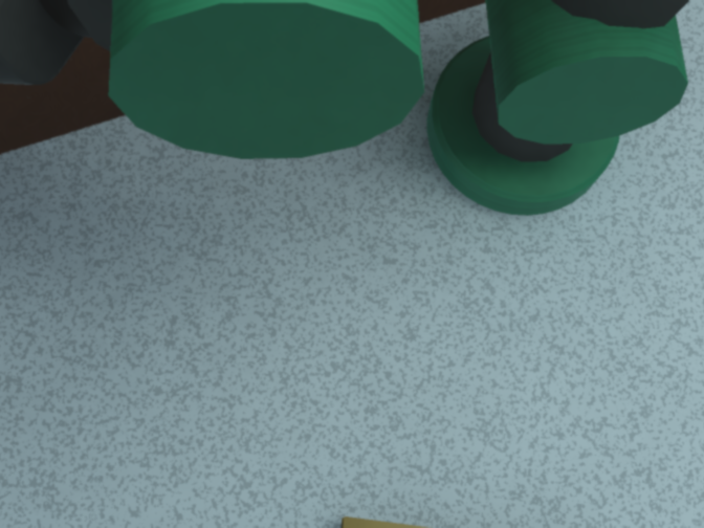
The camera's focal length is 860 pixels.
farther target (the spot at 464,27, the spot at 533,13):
spot at 464,27
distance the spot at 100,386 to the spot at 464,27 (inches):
16.0
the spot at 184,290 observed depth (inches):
24.9
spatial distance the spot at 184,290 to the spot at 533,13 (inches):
12.2
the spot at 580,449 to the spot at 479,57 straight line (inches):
11.9
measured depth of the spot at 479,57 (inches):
26.2
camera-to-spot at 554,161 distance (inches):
25.3
